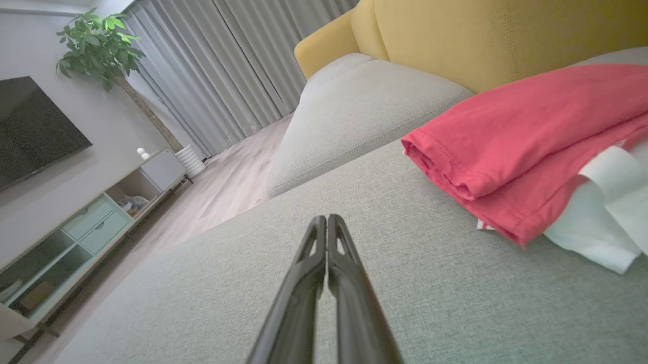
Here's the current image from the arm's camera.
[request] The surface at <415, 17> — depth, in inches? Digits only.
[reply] 31.7
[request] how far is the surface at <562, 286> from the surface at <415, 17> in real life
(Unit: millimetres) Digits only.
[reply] 882
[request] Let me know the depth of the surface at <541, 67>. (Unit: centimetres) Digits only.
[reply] 45.9
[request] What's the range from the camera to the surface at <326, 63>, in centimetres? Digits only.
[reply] 267.5
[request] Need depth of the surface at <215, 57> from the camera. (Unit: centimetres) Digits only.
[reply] 344.6
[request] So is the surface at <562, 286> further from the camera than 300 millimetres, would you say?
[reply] no
